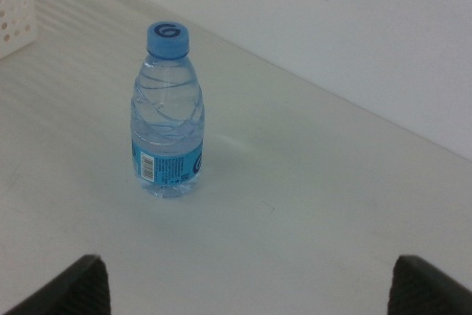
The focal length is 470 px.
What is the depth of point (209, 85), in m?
0.593
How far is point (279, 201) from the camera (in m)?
0.473
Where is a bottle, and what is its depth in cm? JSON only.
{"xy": [170, 113], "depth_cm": 38.1}
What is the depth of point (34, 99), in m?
0.535
